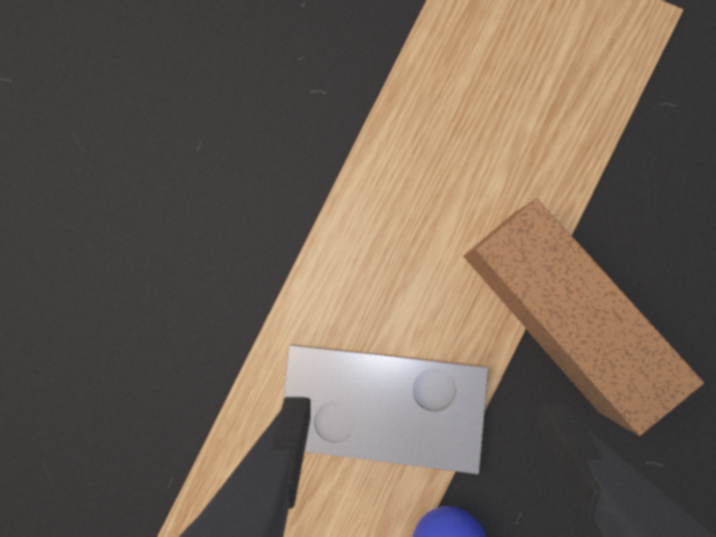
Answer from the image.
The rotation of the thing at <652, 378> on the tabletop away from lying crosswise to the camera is 50 deg.
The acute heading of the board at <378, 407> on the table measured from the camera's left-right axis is 6 deg.
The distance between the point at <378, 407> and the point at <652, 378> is 204 mm.
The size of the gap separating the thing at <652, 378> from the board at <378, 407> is 46 mm.
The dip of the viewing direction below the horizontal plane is 85 deg.
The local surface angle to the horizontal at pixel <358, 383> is 0 deg.
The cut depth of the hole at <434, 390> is 10 mm.
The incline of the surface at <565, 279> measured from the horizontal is 0 deg.
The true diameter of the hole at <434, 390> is 36 mm.
